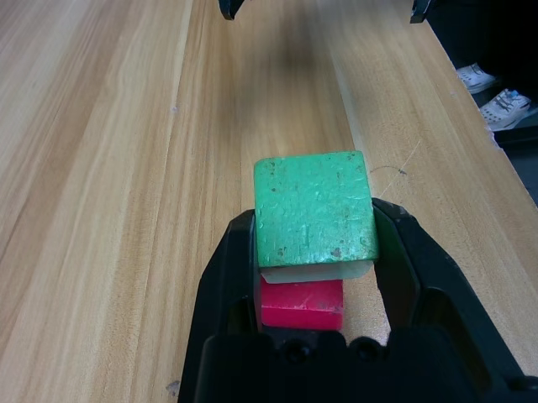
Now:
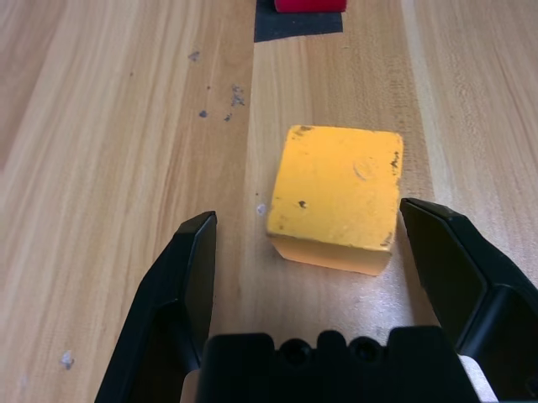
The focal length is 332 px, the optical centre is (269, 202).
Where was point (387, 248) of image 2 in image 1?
moved
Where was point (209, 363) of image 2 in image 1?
on the gripper
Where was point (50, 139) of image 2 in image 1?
out of view
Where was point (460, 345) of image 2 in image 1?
on the gripper
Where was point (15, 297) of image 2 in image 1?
out of view
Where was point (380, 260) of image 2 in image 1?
moved
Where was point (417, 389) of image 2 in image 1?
on the gripper
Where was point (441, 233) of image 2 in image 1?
on the gripper
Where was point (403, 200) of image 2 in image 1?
on the gripper
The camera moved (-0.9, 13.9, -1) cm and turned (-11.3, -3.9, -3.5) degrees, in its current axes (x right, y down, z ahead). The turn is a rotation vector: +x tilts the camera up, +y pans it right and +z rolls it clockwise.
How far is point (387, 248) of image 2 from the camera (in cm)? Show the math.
In image 1: it moved, so can't triangulate
Depth by eye ≈ 9.1 cm
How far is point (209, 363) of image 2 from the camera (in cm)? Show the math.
In image 1: it moves with the camera, so can't triangulate
Depth by eye ≈ 6.0 cm
